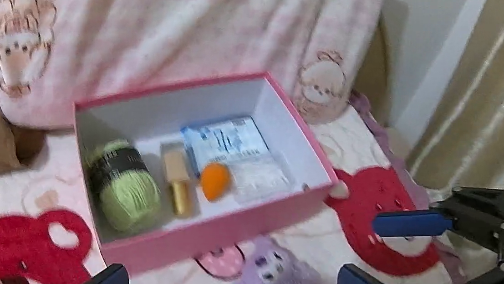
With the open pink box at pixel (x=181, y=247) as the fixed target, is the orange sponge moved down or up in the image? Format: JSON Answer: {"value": "down"}
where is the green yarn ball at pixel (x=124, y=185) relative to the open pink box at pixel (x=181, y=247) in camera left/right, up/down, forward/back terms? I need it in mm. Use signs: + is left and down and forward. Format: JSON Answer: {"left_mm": 68, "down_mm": -70, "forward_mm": 5}
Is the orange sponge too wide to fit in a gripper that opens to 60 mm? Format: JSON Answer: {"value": false}
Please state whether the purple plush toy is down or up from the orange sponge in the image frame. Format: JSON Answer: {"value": "down"}
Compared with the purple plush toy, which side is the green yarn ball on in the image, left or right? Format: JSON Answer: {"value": "left"}
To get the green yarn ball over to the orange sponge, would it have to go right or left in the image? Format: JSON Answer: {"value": "right"}
